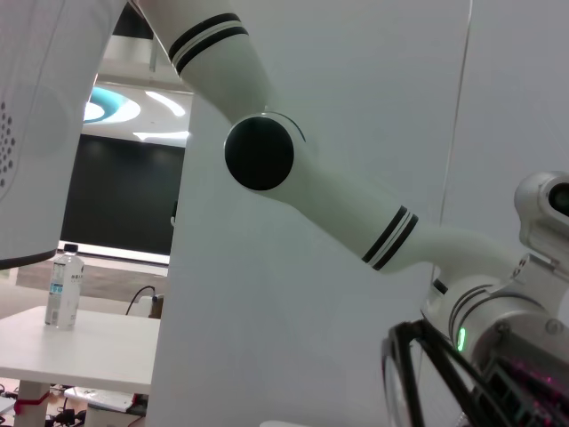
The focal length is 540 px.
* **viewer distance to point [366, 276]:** 0.733 m
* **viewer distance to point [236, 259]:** 0.743 m
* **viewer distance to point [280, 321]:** 0.737 m
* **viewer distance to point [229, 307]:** 0.741 m
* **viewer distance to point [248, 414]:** 0.735 m
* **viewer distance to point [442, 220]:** 0.731 m
